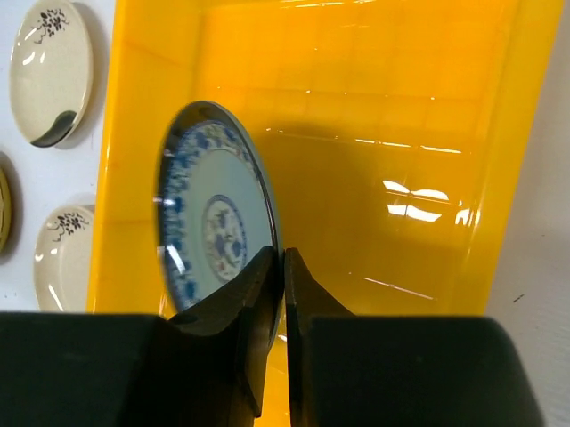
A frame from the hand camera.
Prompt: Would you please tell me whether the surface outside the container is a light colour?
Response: Yes, it is.

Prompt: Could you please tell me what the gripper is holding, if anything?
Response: A blue-patterned plate.

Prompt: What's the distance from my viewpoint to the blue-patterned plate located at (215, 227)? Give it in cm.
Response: 20.1 cm

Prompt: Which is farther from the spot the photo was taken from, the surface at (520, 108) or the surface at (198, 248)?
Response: the surface at (198, 248)

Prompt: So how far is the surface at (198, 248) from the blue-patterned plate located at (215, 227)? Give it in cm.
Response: 2.1 cm

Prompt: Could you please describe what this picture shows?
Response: A dark gripper holds a blue-patterned plate on its edge over a yellow-orange bin, with a few small dishes on the white surface to the left.

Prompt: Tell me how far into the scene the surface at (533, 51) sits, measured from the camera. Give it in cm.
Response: 12.4 cm

